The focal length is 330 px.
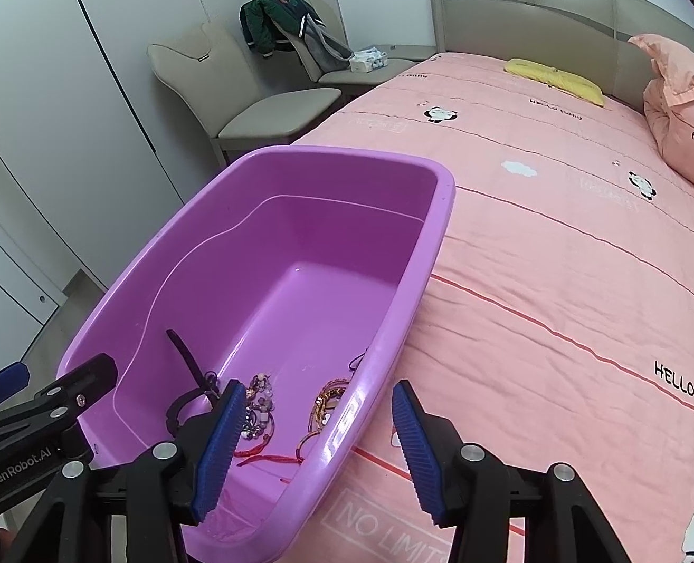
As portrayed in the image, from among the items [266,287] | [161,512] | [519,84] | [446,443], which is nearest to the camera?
[161,512]

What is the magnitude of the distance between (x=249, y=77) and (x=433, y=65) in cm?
78.3

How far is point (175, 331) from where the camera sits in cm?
31.5

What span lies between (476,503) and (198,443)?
0.253ft

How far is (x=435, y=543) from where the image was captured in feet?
0.74

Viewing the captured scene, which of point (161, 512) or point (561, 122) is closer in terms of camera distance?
point (161, 512)

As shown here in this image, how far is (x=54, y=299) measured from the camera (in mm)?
1257

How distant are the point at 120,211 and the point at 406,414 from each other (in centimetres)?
137.4

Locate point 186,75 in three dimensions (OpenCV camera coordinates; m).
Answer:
(-0.559, -0.782, 0.909)

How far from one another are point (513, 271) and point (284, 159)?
0.34m

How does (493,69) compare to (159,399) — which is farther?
(493,69)

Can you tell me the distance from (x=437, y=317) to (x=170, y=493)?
37.1cm

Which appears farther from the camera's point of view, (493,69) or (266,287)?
(493,69)

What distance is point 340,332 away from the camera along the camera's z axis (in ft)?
1.30

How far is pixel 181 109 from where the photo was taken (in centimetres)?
109.8

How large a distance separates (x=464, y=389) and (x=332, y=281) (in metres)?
0.23

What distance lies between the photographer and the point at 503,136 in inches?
27.45

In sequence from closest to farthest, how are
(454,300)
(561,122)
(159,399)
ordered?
(159,399) → (454,300) → (561,122)

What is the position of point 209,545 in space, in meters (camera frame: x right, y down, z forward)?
(-0.066, 0.130, 0.109)

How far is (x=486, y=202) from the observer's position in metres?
0.53

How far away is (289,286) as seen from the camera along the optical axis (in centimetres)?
45.8

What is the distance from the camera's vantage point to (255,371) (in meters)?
0.38

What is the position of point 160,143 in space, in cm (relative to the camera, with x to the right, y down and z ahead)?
(-74.5, -59.3, 109.3)
